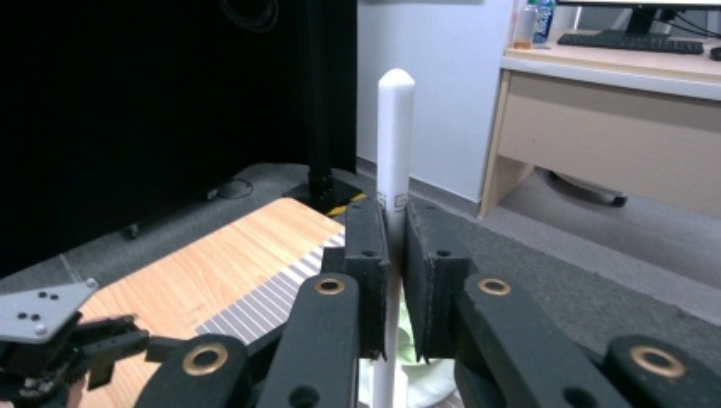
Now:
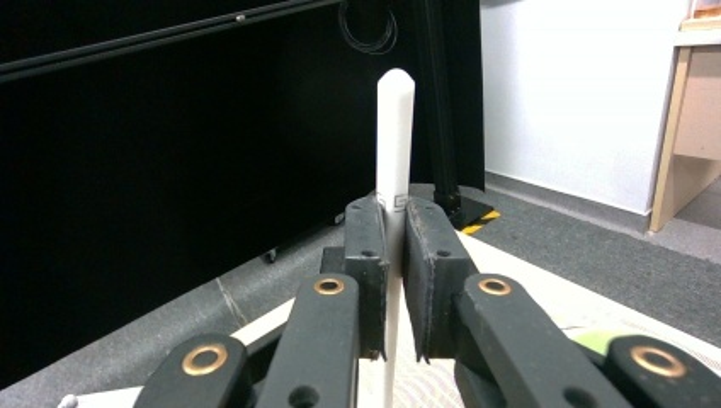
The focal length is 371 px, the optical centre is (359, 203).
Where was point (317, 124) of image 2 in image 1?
[188, 95]
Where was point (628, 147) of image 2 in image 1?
[468, 145]
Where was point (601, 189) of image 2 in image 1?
[447, 179]
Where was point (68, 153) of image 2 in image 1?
out of view
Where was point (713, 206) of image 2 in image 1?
[523, 197]
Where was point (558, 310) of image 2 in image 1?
hidden
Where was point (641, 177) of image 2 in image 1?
[476, 171]
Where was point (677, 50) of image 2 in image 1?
[501, 71]
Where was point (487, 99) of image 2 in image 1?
[362, 89]
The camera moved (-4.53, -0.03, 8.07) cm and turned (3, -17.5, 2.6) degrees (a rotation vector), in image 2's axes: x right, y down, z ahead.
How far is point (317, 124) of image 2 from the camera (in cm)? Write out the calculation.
Match in image 1: (188, 95)
Lens distortion: small
Without the rotation = (188, 95) rotated by (-3, 17.5, -2.6) degrees = (309, 129)
Parallax in x = 309 - 317 = -8 px, too small to triangulate
Depth ≈ 151.5 cm
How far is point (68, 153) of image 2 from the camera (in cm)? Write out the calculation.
Match in image 1: out of view, so can't triangulate
Depth ≈ 108.6 cm
